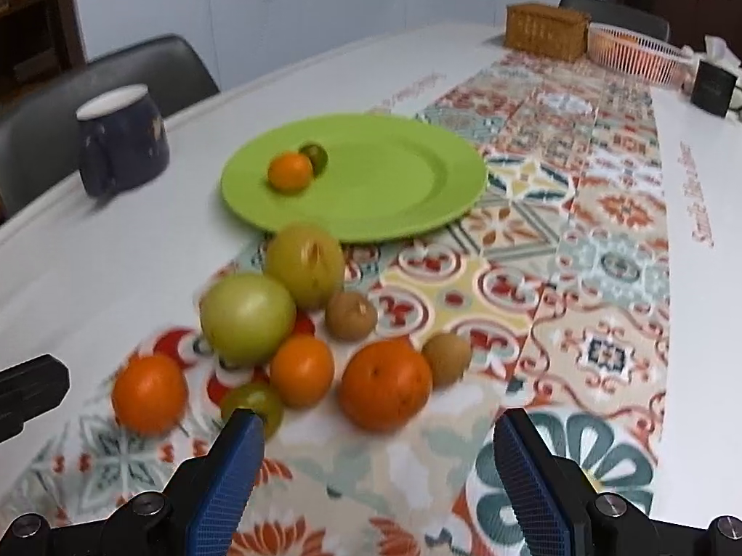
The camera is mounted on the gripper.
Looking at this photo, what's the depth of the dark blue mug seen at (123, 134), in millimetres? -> Estimated at 346 mm.
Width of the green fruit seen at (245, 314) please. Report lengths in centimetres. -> About 4.7 cm.
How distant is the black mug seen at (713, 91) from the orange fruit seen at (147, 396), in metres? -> Around 0.972 m.
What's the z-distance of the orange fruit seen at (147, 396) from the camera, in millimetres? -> Depth: 184 mm.
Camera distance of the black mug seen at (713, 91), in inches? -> Its depth is about 24.3 in.
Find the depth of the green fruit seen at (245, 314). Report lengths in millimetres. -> It's roughly 211 mm from the lens.
